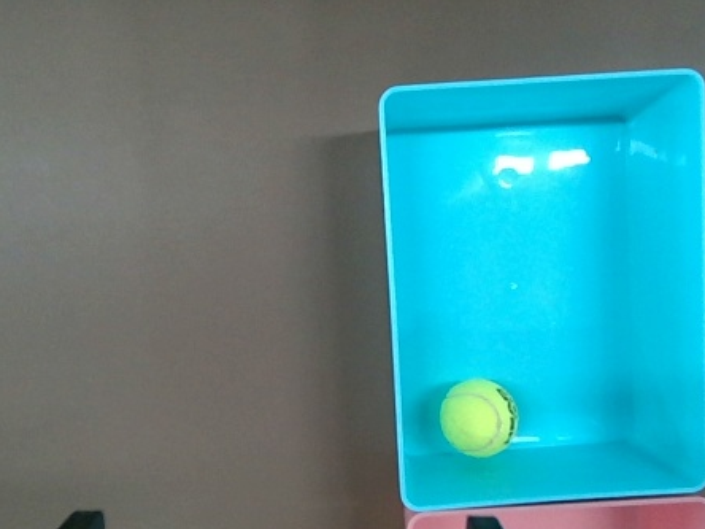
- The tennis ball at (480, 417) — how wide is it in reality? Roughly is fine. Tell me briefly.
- Close to 6 cm.
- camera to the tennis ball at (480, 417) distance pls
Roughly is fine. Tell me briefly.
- About 51 cm from the camera.
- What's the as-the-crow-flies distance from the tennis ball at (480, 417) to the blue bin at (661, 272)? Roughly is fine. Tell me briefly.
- Around 19 cm, point to point.
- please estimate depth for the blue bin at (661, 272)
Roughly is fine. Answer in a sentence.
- I'd say 51 cm.
